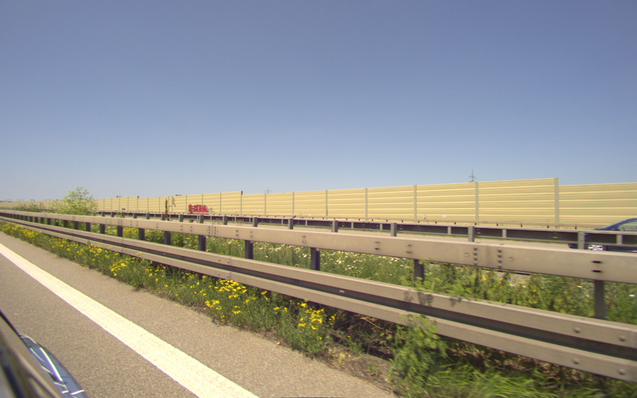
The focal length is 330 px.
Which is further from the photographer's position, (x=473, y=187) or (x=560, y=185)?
(x=473, y=187)

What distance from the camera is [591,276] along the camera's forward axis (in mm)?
2205

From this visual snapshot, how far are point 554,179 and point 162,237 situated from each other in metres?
24.5

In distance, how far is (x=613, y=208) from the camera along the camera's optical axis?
20354 millimetres

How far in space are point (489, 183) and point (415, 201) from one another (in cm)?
597

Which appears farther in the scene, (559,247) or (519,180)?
(519,180)

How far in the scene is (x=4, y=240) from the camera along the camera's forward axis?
14.3m

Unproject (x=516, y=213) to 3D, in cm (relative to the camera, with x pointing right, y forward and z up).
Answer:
(1450, 2372, -106)

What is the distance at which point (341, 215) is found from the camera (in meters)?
34.0

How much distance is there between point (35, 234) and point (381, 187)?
25093 mm

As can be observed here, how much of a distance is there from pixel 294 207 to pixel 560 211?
978 inches

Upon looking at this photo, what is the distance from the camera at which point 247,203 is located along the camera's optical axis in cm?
4422

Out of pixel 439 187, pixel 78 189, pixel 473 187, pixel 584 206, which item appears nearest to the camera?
pixel 78 189

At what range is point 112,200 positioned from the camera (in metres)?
77.0

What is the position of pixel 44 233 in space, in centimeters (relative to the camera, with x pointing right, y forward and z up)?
(-981, 1205, -128)

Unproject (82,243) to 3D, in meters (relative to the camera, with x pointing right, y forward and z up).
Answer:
(-6.20, 8.89, -1.18)

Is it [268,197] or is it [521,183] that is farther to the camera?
[268,197]

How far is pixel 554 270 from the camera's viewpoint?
2324 mm

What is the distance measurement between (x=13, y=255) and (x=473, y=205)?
26555 mm

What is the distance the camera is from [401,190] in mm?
29681

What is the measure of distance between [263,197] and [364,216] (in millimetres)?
15141

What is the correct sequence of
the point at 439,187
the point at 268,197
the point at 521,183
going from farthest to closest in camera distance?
the point at 268,197 > the point at 439,187 > the point at 521,183

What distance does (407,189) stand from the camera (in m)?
29.3
